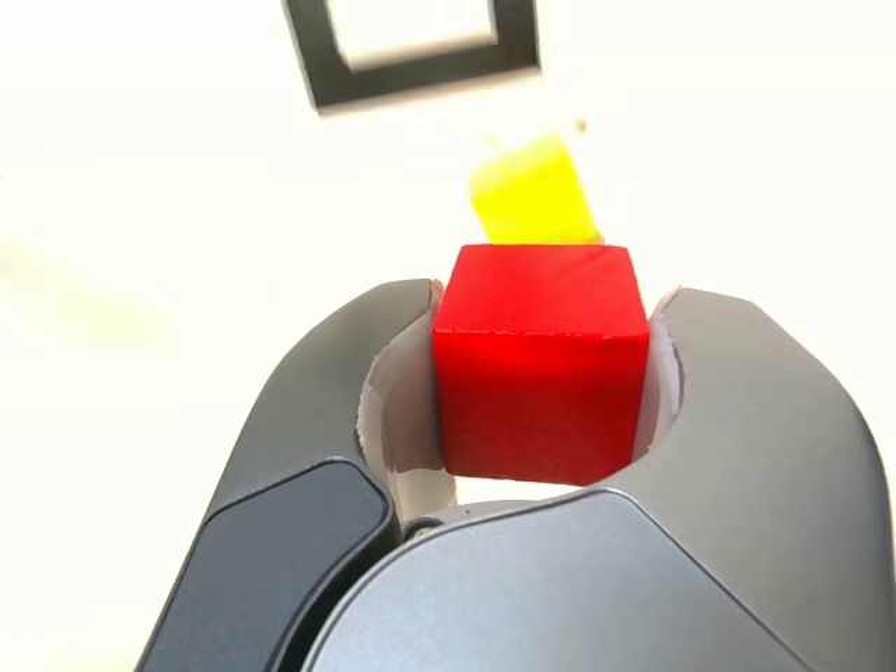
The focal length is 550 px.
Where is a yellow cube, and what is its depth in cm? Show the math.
Pixel: (535, 192)
Edges: (479, 220), (581, 184)
Span in the image = √((581 − 479)² + (220 − 184)²) = 108 px
True span ≈ 4.0 cm
Distance = focal length × true span ÷ span in the image = 550 × 4.0 ÷ 108 = 20.4 cm
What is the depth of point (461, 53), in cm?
21.9
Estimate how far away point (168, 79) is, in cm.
23.2
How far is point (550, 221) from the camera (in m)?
0.21
